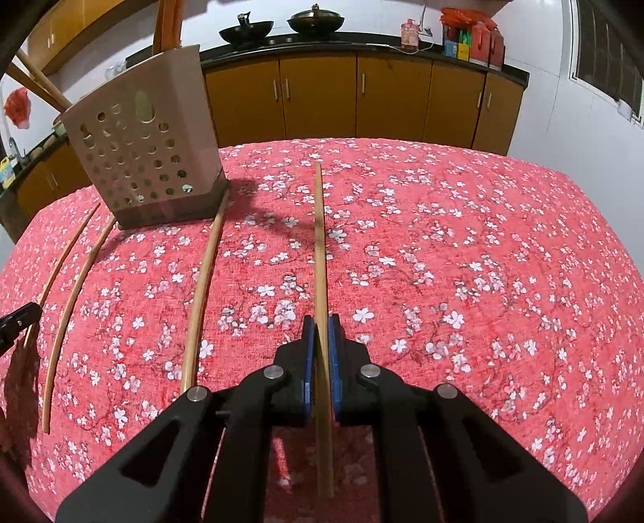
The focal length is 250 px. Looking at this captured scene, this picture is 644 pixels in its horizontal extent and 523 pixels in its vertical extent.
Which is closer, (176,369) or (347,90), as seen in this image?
(176,369)

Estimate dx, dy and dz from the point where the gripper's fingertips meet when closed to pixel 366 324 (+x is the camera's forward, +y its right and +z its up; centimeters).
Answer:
(0.4, 2.4, 0.1)

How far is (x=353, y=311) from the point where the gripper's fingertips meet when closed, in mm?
21

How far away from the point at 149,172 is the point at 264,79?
1.159m

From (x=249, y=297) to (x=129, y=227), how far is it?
17.4 cm

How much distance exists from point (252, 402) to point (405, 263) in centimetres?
13.1

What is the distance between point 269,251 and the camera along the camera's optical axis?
172 millimetres

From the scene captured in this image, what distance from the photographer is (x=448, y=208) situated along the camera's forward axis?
0.666 ft

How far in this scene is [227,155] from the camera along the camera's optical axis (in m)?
0.278

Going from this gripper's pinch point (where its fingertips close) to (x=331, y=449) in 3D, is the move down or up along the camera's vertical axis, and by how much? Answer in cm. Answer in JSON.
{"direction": "down", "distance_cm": 4.9}

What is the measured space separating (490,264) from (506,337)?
2.43 inches

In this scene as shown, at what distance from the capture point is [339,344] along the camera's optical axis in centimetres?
9.7

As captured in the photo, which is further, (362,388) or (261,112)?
(261,112)

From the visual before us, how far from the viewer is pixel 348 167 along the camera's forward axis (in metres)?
0.247

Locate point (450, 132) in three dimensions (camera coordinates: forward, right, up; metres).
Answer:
(1.238, 0.795, 0.797)

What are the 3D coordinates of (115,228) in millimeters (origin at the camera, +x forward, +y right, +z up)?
(203, -228, 36)

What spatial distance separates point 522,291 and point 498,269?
27mm

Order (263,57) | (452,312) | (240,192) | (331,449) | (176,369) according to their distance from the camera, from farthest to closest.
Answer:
(263,57) → (240,192) → (452,312) → (176,369) → (331,449)

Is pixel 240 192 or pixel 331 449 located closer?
pixel 331 449

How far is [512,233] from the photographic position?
0.182 metres

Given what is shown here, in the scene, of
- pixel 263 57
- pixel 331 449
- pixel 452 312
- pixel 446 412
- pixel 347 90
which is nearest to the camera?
pixel 446 412

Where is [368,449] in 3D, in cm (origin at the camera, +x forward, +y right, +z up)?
(9.0, 2.2, -8.7)

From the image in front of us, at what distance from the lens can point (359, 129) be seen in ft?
4.049

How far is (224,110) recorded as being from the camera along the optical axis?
3.461 ft

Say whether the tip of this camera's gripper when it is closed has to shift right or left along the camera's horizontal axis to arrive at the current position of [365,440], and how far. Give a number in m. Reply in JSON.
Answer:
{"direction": "right", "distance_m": 0.019}

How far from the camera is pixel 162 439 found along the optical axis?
0.045m

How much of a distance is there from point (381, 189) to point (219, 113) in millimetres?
1249
